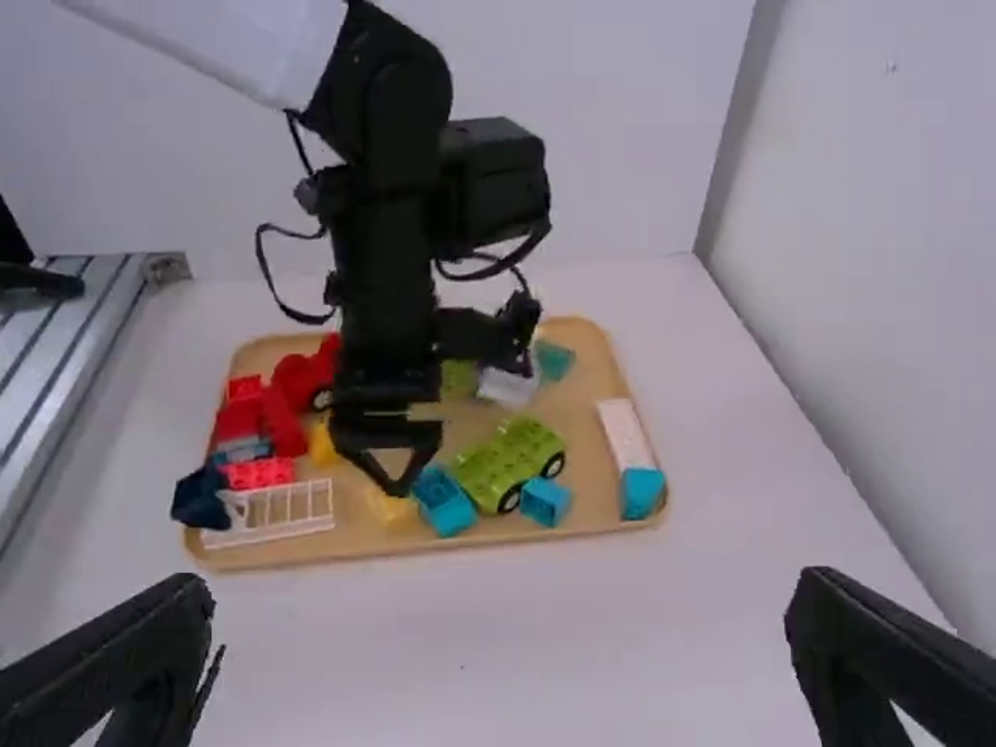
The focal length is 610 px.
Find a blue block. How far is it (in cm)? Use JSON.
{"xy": [545, 505], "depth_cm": 46.6}
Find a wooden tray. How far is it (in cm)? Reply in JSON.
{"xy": [565, 403], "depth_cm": 57.8}
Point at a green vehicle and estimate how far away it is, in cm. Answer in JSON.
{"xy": [492, 470], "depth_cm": 48.7}
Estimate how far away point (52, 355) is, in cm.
55.8
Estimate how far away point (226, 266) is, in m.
0.718
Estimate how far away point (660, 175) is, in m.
0.715
